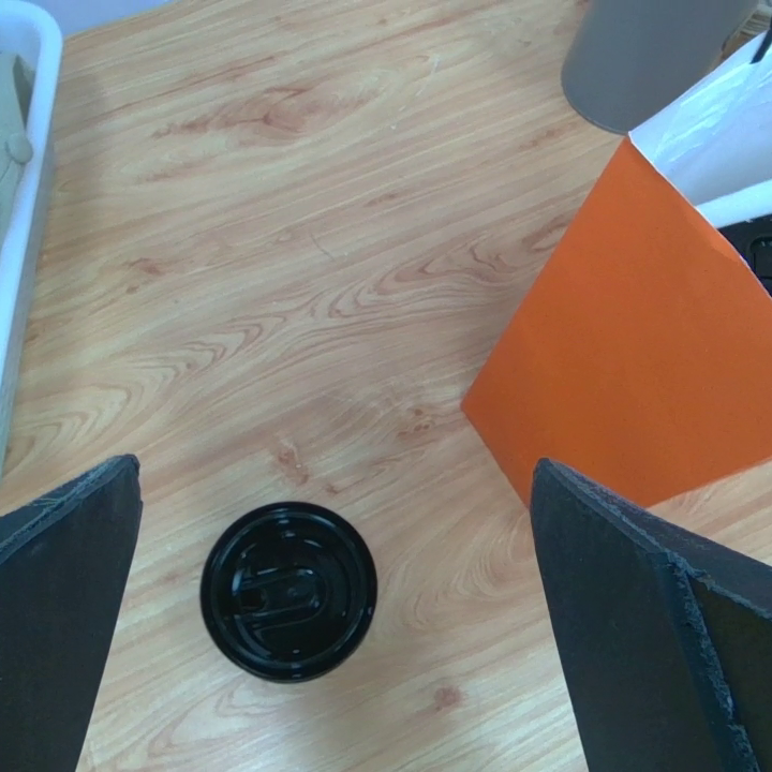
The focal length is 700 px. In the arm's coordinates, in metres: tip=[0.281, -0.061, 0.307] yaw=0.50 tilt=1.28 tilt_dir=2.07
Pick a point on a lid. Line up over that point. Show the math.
Lid: at (287, 588)
Where the gripper would land: (336, 602)
Gap right in the image ≈ -0.026 m
Gap up in the image ≈ 0.007 m
Image right, in the arm's axes = (cos(yaw), sin(yaw)) = (cos(0.50), sin(0.50)) = (0.878, 0.479)
Image up, in the arm's axes = (-sin(yaw), cos(yaw)) = (-0.479, 0.878)
Move = gap right * image right + gap up * image up = -0.026 * (0.878, 0.479) + 0.007 * (-0.479, 0.878) = (-0.026, -0.006) m
New position = tip + move = (0.281, -0.061) + (-0.026, -0.006) = (0.255, -0.067) m
Distance to move = sqrt((-0.026)^2 + (-0.006)^2) = 0.027 m
Already lined up (within 0.02 m)? 0.027 >= 0.02, so no
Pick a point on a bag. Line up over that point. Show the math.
Bag: at (654, 384)
Where the gripper would land: (336, 602)
Gap right in the image ≈ 0.123 m
Gap up in the image ≈ 0.068 m
Image right, in the arm's axes = (cos(yaw), sin(yaw)) = (cos(0.50), sin(0.50)) = (0.878, 0.479)
Image up, in the arm's axes = (-sin(yaw), cos(yaw)) = (-0.479, 0.878)
Move = gap right * image right + gap up * image up = 0.123 * (0.878, 0.479) + 0.068 * (-0.479, 0.878) = (0.075, 0.119) m
New position = tip + move = (0.281, -0.061) + (0.075, 0.119) = (0.356, 0.058) m
Distance to move = sqrt(0.075^2 + 0.119^2) = 0.141 m
Already lined up (within 0.02 m)? 0.141 >= 0.02, so no
